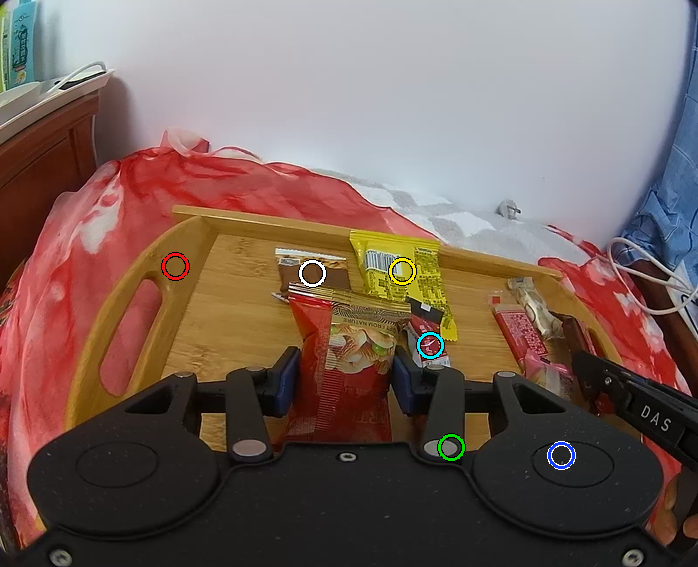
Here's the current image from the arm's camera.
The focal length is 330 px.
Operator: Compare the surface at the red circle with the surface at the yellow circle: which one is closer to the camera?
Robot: the surface at the red circle
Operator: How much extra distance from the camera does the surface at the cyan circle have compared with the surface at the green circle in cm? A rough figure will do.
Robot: 13 centimetres
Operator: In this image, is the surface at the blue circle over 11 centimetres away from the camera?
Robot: no
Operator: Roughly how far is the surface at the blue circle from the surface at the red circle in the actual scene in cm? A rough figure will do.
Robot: 22 centimetres
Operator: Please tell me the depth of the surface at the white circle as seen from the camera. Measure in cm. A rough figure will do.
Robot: 22 centimetres
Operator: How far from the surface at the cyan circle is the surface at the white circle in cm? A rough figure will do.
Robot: 9 centimetres
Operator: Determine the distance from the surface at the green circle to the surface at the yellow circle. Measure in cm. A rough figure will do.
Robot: 18 centimetres
